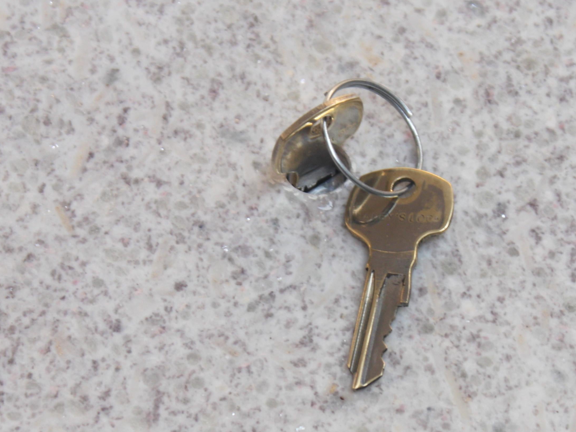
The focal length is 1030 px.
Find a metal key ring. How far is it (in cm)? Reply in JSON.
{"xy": [398, 107], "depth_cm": 23.6}
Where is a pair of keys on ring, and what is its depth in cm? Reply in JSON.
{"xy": [367, 211], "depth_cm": 23.3}
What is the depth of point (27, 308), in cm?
22.4
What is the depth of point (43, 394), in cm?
21.9
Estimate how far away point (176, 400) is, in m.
0.220
